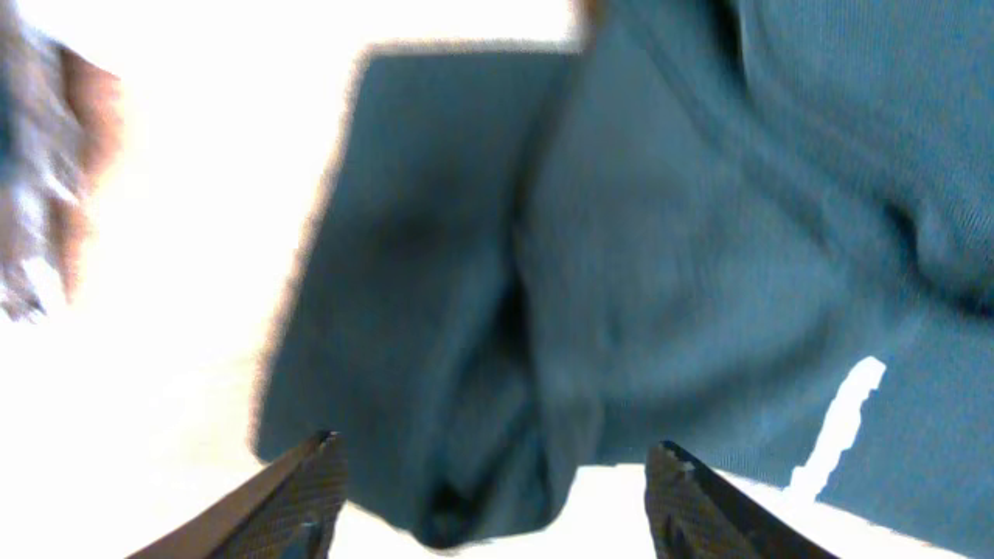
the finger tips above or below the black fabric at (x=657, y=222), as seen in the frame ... below
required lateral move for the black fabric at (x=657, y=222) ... right
